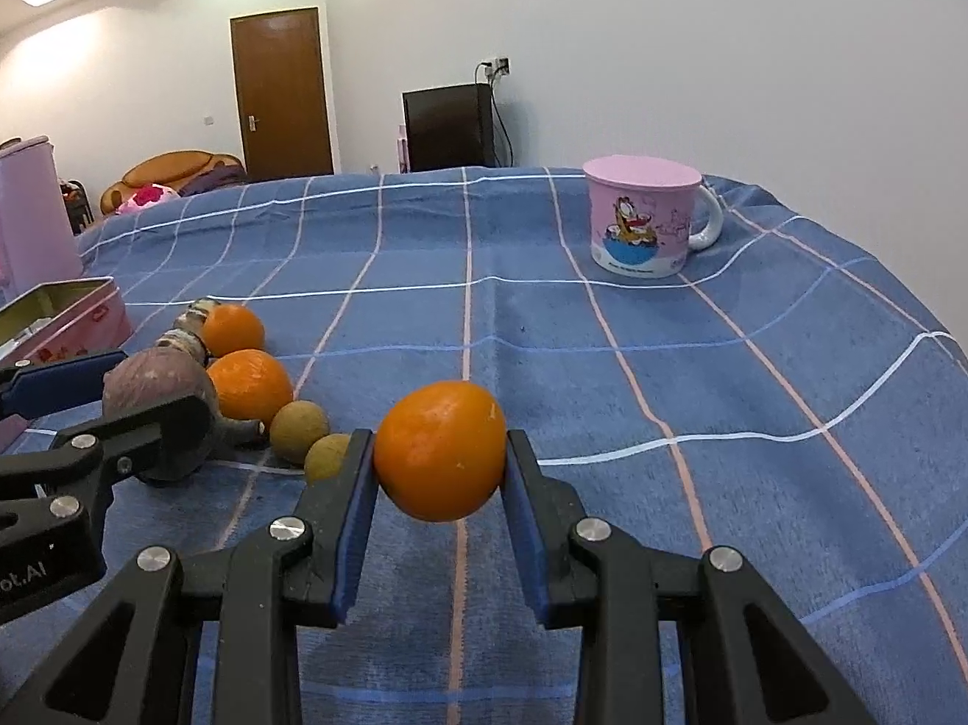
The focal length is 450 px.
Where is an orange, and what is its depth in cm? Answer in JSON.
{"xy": [439, 444], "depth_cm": 10.2}
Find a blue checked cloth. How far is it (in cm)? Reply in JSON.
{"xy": [771, 401], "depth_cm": 18.0}
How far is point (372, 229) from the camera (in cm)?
44.9
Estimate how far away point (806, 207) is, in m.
0.676
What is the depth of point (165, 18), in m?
2.964
